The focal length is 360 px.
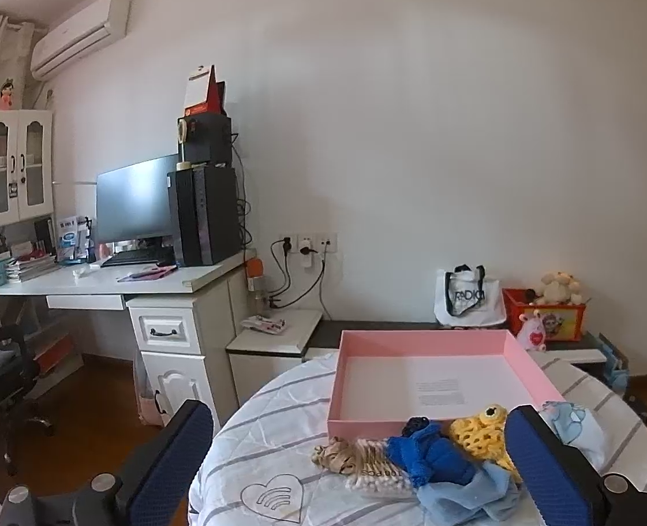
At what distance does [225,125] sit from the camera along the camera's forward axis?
156.0 cm

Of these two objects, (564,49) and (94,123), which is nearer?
(564,49)

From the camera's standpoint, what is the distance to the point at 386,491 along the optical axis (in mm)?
287

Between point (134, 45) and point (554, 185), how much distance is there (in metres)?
2.448

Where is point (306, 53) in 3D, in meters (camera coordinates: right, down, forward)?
(-0.108, -1.006, 1.556)

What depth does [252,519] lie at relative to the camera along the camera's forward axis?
26.7 centimetres

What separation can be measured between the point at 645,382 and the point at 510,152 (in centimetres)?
152.6

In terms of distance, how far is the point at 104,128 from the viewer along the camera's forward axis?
1.857 meters

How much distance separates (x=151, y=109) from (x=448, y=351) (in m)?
1.973

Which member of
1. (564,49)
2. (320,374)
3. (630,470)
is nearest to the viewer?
(630,470)

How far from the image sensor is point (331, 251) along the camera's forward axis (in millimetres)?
1704

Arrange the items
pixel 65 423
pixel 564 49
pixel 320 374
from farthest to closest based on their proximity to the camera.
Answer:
1. pixel 65 423
2. pixel 564 49
3. pixel 320 374

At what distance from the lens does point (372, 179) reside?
1606 millimetres

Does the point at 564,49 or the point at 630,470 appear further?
the point at 564,49

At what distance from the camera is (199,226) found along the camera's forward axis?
1.456 metres

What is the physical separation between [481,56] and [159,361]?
6.342 feet

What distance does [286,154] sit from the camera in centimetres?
166.2

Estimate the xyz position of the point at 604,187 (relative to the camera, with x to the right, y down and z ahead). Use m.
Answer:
(1.329, -0.416, 1.366)

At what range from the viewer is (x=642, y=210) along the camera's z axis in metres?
1.325

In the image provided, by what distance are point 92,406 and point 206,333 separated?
117.2 centimetres

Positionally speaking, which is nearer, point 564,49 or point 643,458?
point 643,458

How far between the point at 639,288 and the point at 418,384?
1.763 m

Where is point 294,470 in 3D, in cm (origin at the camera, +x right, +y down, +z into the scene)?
(-3.4, 20.4, 32.2)
